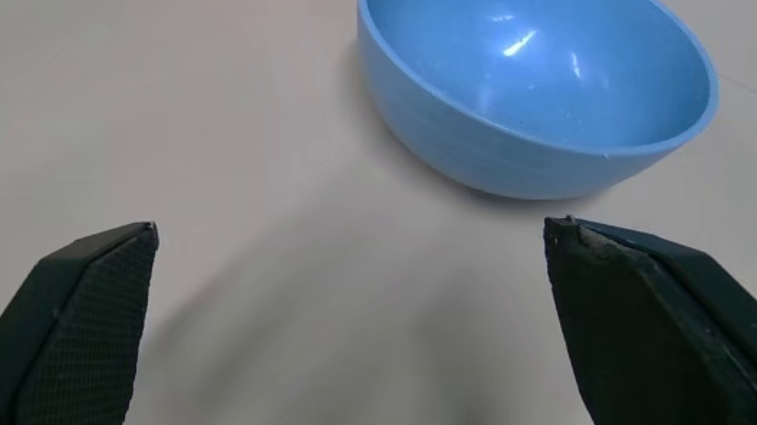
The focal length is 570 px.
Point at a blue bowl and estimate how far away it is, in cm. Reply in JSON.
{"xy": [536, 63], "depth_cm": 25.3}
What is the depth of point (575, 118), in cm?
23.5
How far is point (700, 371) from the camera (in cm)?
6.2
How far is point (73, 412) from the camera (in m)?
0.068
